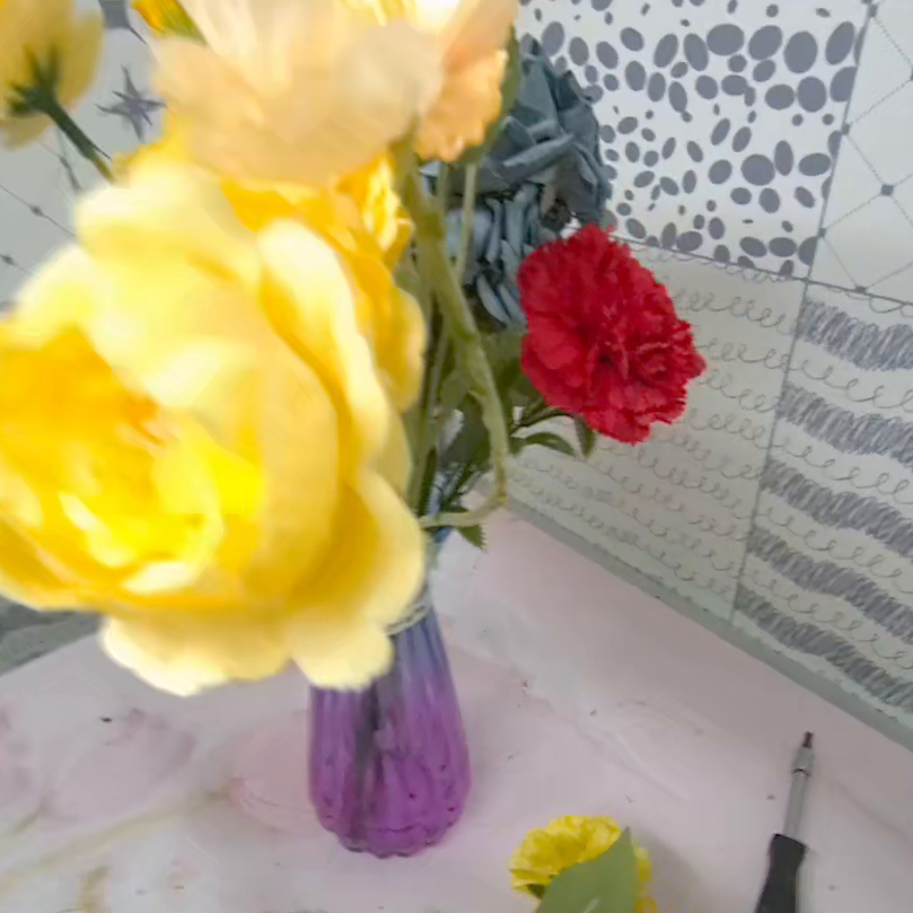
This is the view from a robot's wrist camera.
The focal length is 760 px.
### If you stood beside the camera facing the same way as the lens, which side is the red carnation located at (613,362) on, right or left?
Right

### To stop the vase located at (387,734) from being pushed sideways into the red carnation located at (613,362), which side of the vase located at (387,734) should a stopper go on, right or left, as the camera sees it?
Right

